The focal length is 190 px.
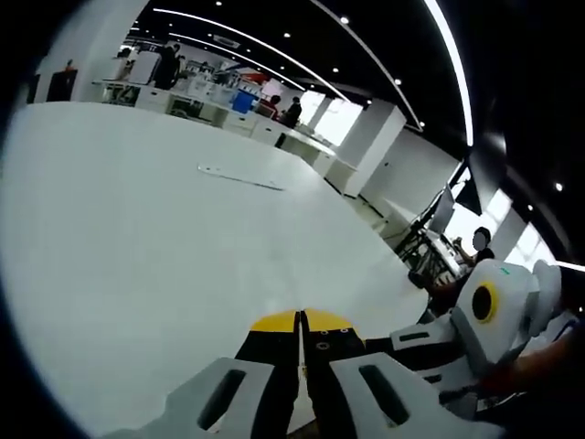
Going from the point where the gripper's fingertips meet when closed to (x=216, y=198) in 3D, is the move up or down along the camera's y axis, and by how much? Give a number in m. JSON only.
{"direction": "up", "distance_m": 0.102}

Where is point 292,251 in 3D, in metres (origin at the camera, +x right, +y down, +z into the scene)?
(-0.012, 0.065, 0.415)

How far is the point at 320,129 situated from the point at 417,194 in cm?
345.6

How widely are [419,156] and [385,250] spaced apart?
14.510ft

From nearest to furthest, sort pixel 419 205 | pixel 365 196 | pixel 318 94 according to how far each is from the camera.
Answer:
pixel 419 205
pixel 365 196
pixel 318 94

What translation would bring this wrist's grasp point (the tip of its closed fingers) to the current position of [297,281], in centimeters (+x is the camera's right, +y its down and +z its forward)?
(0.1, 6.0, 22.0)

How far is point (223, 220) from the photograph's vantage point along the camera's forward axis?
37.0 cm

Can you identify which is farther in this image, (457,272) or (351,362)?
(457,272)

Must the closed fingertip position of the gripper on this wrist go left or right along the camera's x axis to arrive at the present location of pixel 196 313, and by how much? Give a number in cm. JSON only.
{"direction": "left", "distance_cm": 12.4}

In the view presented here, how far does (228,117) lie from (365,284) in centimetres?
235.2

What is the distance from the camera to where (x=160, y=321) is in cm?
16.0

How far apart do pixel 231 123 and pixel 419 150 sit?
13.883ft

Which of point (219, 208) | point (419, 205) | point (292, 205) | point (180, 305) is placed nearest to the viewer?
point (180, 305)

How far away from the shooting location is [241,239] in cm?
35.7

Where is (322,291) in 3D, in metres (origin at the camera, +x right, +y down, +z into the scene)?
(0.046, 0.136, 0.356)

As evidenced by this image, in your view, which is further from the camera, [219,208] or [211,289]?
[219,208]

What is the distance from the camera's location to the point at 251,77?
5188 millimetres

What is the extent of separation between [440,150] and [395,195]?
5.467 feet

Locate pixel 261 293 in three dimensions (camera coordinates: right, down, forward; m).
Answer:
(-0.056, 0.112, 0.283)

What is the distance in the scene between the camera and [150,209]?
275 mm

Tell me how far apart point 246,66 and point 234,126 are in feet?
16.053

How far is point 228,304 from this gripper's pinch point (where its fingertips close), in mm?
157

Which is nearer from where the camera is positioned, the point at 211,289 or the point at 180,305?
the point at 180,305

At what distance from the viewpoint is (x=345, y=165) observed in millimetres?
4020

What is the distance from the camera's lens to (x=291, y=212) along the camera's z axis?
0.557m

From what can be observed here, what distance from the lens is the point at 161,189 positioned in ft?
1.081

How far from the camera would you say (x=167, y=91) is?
137.0 cm
